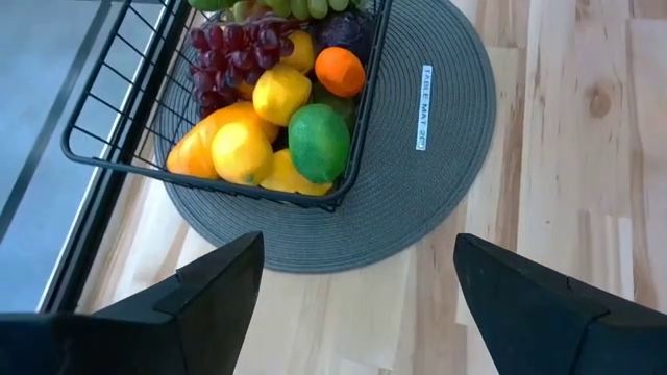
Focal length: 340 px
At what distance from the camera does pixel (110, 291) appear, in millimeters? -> 334 mm
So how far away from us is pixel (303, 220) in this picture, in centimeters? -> 32.3 cm
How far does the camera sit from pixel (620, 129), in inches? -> 11.9 in
